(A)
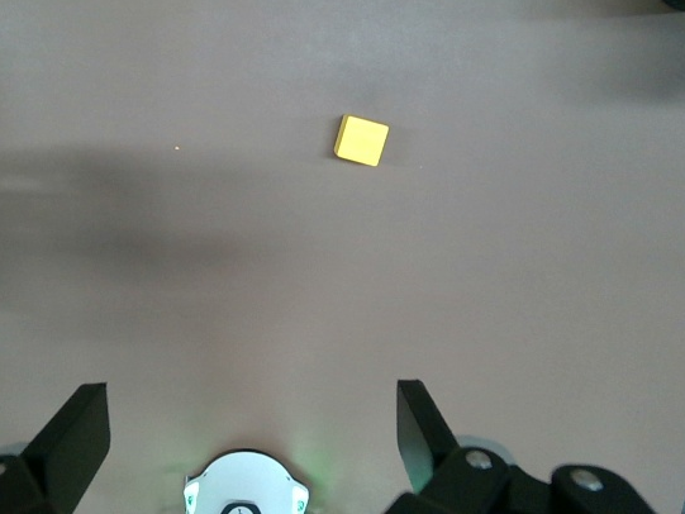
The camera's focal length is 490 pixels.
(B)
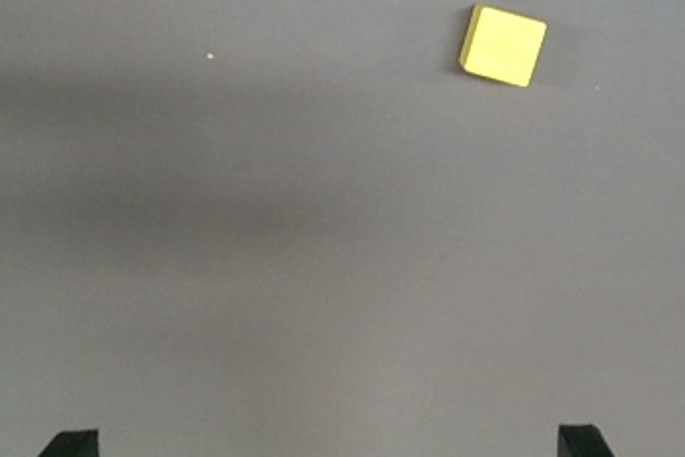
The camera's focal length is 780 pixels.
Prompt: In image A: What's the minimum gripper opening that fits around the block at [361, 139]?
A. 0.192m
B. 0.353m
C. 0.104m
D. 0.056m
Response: D. 0.056m

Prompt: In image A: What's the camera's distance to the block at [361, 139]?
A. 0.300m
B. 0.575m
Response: B. 0.575m

